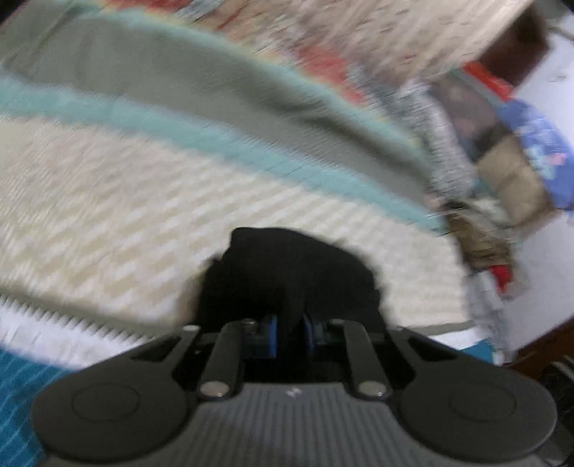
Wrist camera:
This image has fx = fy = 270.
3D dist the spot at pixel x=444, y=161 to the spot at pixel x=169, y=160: 989 mm.
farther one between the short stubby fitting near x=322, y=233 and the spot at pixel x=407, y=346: Not visible.
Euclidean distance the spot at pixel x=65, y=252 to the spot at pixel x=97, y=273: 42 mm.
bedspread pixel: x=108, y=215
